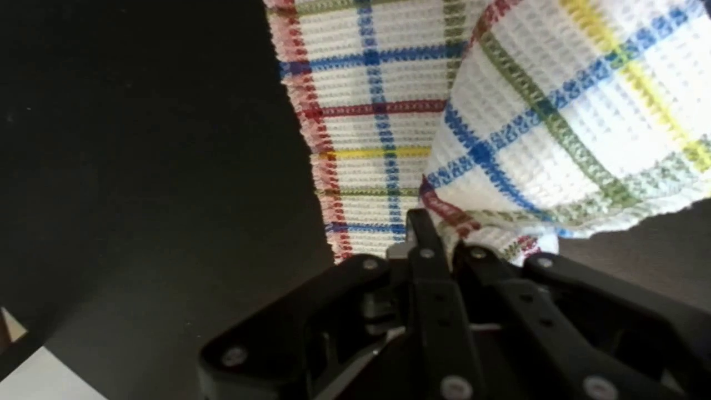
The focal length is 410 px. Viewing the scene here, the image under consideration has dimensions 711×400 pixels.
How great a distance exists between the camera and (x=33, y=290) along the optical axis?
451 mm

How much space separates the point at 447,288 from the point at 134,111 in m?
0.265

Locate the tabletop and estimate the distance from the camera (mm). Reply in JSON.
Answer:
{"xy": [166, 167], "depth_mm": 302}

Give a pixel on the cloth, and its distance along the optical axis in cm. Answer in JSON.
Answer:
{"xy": [356, 133], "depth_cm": 24.0}

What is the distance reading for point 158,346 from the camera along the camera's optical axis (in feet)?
1.493

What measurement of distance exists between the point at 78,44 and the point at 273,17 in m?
0.145

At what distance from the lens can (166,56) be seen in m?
0.252

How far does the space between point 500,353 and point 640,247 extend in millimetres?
203

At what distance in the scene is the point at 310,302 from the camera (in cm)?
10.3

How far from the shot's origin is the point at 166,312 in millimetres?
411

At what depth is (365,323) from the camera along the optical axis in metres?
0.124

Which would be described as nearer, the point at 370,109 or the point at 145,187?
the point at 370,109

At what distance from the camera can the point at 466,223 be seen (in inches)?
6.43

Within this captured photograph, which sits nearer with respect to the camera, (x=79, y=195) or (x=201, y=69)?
(x=201, y=69)

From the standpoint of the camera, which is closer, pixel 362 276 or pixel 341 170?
pixel 362 276

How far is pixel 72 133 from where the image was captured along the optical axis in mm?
307

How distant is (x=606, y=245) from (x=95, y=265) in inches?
17.02

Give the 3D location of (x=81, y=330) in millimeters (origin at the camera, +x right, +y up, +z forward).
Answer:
(-324, -152, 479)

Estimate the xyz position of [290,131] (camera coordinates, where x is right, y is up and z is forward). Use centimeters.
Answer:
(-4.3, 4.4, 25.8)
